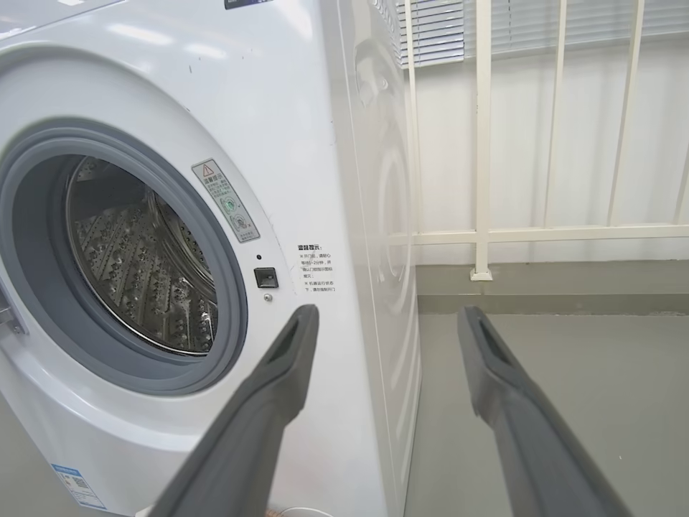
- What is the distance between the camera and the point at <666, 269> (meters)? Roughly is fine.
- The estimated depth of the point at <666, 269> from the camera is 1.04 metres.
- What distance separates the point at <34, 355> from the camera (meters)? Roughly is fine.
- The z-distance from the camera to the point at <34, 355> is 0.50 metres.
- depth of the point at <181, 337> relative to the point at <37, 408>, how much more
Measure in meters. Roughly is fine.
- Relative to the camera, the point at <181, 337> is deeper than the point at <37, 408> by 0.17 metres.
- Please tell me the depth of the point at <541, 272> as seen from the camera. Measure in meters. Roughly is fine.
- From where the picture was taken, the point at <541, 272> is about 1.17 metres away.
